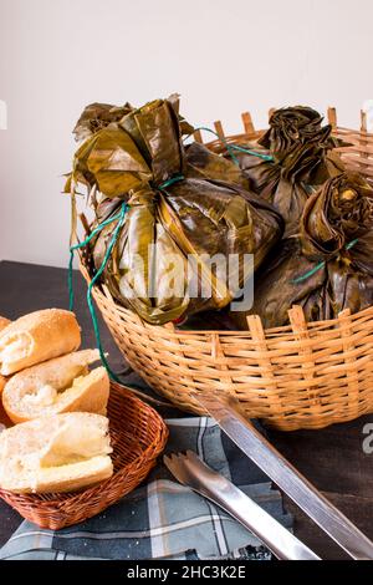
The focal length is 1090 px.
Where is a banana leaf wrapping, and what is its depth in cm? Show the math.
Pixel: (173, 222)
Edge pixels: (128, 115), (210, 306)
Size in the image = sqrt((210 - 128)^2 + (306 - 115)^2) = 208 px
Physical size: about 21.0 cm
Depth = focal length * physical size / size in the image = 1090 * 21.0 / 208 = 110.0 cm
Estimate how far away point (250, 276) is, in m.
1.109
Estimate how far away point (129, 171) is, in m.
1.107
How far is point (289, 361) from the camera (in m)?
1.073
